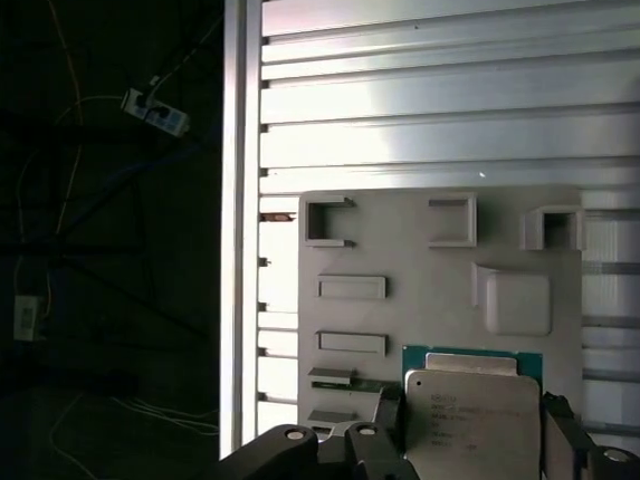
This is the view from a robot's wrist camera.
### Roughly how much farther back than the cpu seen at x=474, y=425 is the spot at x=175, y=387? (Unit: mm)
1144

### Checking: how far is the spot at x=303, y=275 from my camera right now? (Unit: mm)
376

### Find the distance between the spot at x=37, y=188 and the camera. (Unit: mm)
1422

